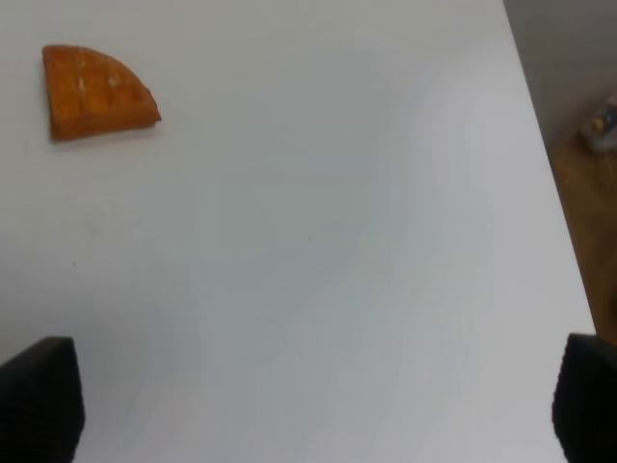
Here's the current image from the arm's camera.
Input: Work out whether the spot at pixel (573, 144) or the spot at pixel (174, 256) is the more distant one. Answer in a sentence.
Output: The spot at pixel (573, 144) is the more distant one.
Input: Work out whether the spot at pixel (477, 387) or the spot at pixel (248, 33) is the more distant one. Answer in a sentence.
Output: The spot at pixel (248, 33) is the more distant one.
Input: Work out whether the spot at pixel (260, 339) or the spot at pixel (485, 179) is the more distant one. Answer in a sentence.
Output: The spot at pixel (485, 179) is the more distant one.
